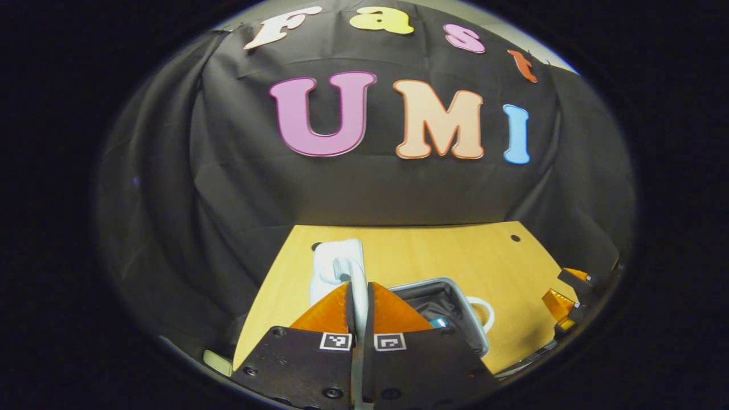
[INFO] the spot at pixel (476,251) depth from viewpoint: 57.0 centimetres.
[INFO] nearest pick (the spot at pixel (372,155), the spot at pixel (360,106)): The spot at pixel (360,106).
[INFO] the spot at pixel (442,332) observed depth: 6.1 centimetres.
